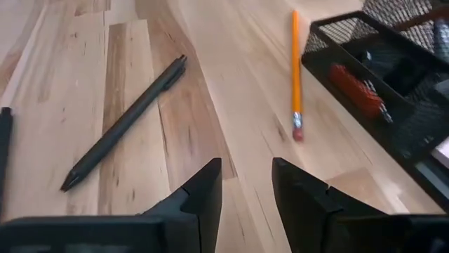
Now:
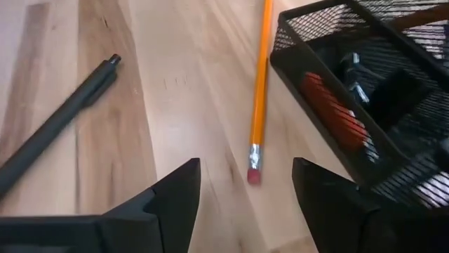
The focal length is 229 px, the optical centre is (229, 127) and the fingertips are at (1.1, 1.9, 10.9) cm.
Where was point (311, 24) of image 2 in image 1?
[331, 32]
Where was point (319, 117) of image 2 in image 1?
[343, 94]
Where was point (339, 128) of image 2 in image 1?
[358, 98]
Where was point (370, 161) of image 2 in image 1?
[386, 121]
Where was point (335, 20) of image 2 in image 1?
[351, 31]
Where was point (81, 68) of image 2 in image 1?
[155, 65]
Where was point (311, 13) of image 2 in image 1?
[332, 23]
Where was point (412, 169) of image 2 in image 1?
[417, 114]
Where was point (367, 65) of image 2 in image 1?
[377, 59]
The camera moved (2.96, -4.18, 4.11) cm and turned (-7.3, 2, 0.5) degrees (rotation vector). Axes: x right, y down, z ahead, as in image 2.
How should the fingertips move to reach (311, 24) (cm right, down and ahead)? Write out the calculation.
In image 1: (331, 32)
Lens distortion: small
Corrected for the turn = (331, 32) rotated by (7.3, -2, -0.5) degrees = (327, -3)
Disparity in y = -3 - 24 = -27 px
Pixels from centre = -3 - 127 = -130 px
Depth = (focal length * move down - pixels from centre * move ahead) / disparity = (229 * (-4.18) - (-130) * 4.11) / (-27) = (-957.22 - (-534.3)) / (-27) = -422.92 / (-27) = 15.7 cm
Right of the camera = (x - centre x) * depth / focal length = (311 - 229) * 15.7 / 229 = 5.6 cm
Down from the camera = (y - centre y) * depth / focal length = (24 - 127) * 15.7 / 229 = -7.1 cm
From the fingertips = (right, down, depth) - fingertips = (5.6, -7.1, 15.7) - (1.1, 1.9, 10.9) = (4.5, -9.0, 4.8) cm
Between the fingers? no
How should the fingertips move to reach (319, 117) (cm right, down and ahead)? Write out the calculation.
In image 1: (343, 94)
Lens distortion: small
Corrected for the turn = (343, 94) rotated by (7.3, -2, -0.5) degrees = (336, 63)
Disparity in y = 63 - 117 = -54 px
Pixels from centre = 63 - 127 = -64 px
Depth = (focal length * move down - pixels from centre * move ahead) / disparity = (229 * (-4.18) - (-64) * 4.11) / (-54) = (-957.22 - (-263.04)) / (-54) = -694.18 / (-54) = 12.9 cm
Right of the camera = (x - centre x) * depth / focal length = (319 - 229) * 12.9 / 229 = 5.1 cm
Down from the camera = (y - centre y) * depth / focal length = (117 - 127) * 12.9 / 229 = -0.6 cm
From the fingertips = (right, down, depth) - fingertips = (5.1, -0.6, 12.9) - (1.1, 1.9, 10.9) = (4.0, -2.5, 2.0) cm
Between the fingers? no
